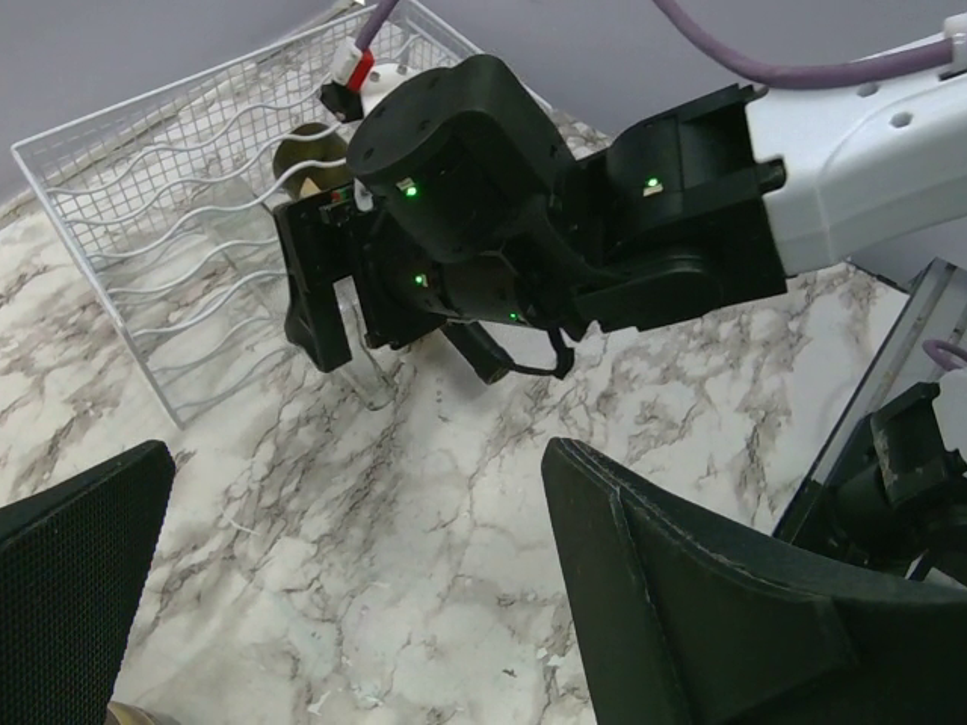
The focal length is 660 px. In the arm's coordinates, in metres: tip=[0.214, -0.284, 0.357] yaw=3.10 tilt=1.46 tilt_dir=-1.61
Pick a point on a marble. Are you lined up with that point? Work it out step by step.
Marble: pixel (352, 597)
Going straight down, the gripper lands at: (362, 685)
Gap right in the image ≈ -0.008 m
Gap up in the image ≈ 0.058 m
Image right, in the arm's axes = (cos(yaw), sin(yaw)) = (cos(3.10), sin(3.10)) = (-0.999, 0.042)
Image up, in the arm's axes = (-sin(yaw), cos(yaw)) = (-0.042, -0.999)
Move = gap right * image right + gap up * image up = -0.008 * (-0.999, 0.042) + 0.058 * (-0.042, -0.999) = (0.006, -0.058) m
Target = tip + move = (0.214, -0.284) + (0.006, -0.058) = (0.220, -0.342) m
Length of the move = sqrt(0.006^2 + (-0.058)^2) = 0.058 m
Lined up (within 0.02 m)? 0.058 >= 0.02, so no
